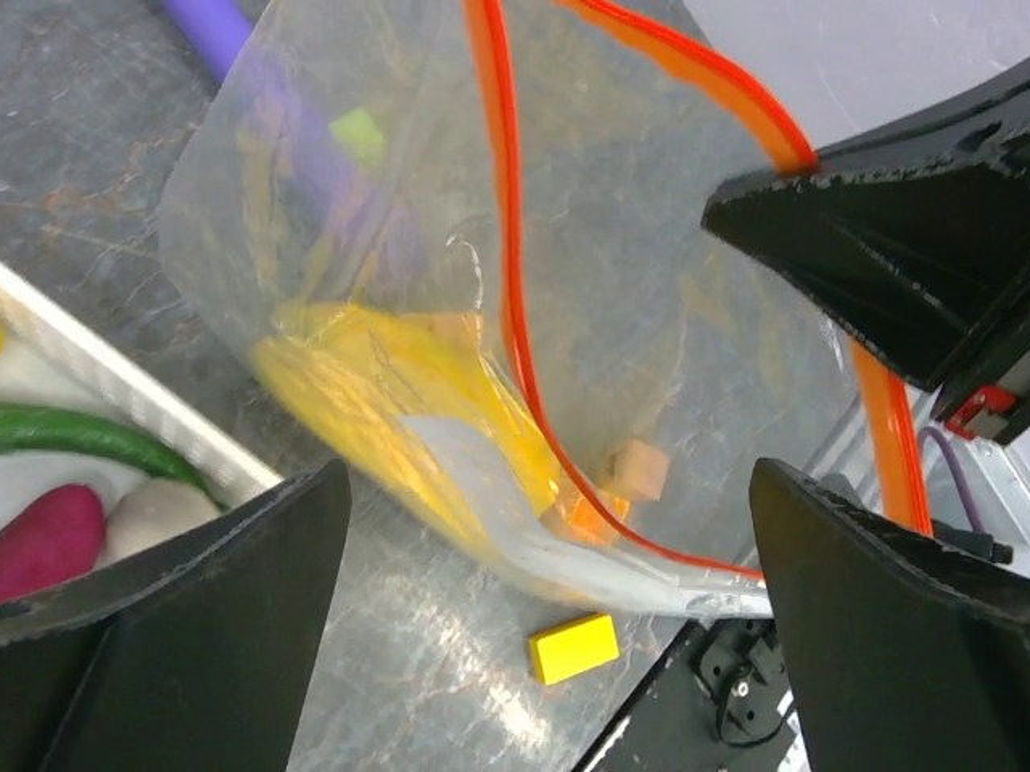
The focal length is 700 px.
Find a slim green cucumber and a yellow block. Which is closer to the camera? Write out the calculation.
Slim green cucumber: at (10, 431), depth: about 28.3 cm
Yellow block: at (573, 647), depth: about 39.9 cm
Comparison: 28.3 < 39.9
Closer: slim green cucumber
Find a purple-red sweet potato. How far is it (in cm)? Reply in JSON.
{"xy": [18, 555], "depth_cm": 26.5}
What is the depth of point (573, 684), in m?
0.408
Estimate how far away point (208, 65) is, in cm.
36.1
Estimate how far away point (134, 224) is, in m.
0.344
